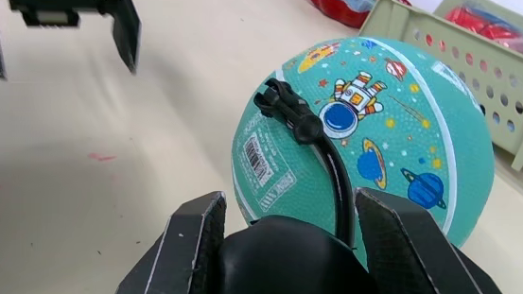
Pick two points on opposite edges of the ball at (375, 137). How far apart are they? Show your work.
Actual size ≈ 14.8 cm
Edge pixels: (239, 122), (492, 150)
Size in the image = √((492 − 239)² + (150 − 122)²) = 255 px
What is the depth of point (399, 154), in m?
0.18
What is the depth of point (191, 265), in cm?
6.6
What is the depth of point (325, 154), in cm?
16.7
